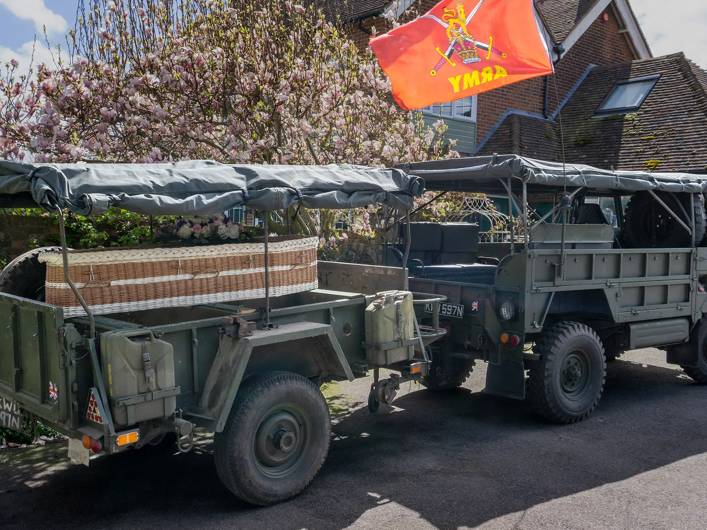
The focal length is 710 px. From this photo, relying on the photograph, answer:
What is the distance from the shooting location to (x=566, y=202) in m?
6.74

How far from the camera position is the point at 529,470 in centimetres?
587

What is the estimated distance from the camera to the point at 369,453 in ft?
20.7

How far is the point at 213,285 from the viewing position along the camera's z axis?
209 inches

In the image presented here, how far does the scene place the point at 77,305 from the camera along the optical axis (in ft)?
15.8

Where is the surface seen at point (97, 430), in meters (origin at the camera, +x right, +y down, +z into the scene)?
(-1.60, 1.03, 4.48)

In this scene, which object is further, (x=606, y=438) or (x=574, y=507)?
(x=606, y=438)

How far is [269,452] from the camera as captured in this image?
17.0ft

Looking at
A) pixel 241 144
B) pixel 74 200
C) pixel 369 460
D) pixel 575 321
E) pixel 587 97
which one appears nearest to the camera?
pixel 74 200

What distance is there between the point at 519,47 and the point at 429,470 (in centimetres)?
472

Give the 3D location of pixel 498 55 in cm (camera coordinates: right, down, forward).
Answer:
(165, -239, 794)

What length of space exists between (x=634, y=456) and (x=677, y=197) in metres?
3.67

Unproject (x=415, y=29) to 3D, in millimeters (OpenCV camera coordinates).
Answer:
(751, -2855, 8505)

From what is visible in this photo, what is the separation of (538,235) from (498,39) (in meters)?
2.48

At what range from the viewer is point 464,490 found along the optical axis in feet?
17.9

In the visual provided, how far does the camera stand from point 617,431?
6.99 metres

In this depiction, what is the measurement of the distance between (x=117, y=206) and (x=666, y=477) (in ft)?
15.5

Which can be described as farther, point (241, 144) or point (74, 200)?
point (241, 144)

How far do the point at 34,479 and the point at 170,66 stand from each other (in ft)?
17.1

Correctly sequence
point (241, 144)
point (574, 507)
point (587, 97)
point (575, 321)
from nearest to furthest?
point (574, 507) → point (575, 321) → point (241, 144) → point (587, 97)

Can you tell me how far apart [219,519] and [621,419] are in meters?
4.52

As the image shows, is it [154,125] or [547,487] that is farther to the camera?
[154,125]

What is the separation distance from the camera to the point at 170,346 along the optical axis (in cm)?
461
